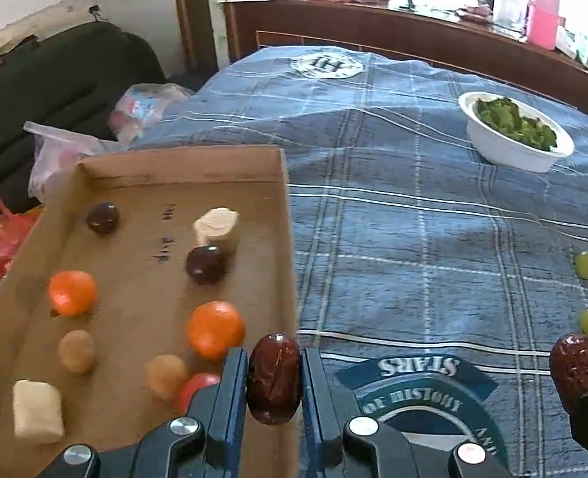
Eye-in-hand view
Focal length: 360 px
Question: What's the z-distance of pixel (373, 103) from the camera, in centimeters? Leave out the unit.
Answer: 46.2

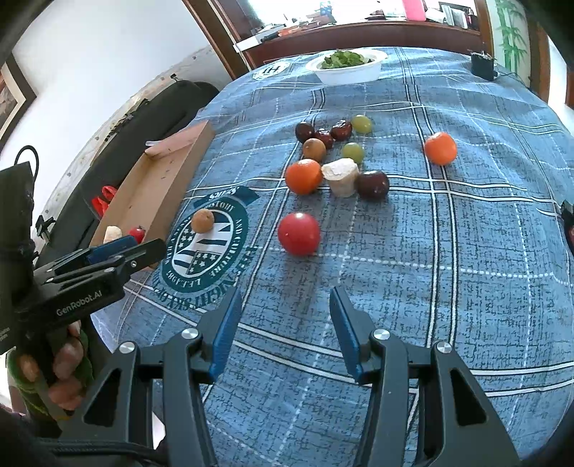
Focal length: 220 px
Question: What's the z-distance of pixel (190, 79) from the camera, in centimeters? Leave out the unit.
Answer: 117.3

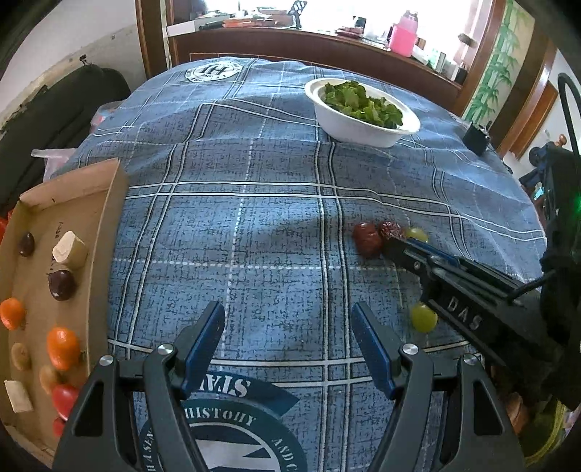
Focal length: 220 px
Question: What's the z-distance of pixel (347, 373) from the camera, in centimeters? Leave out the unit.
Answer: 12.9

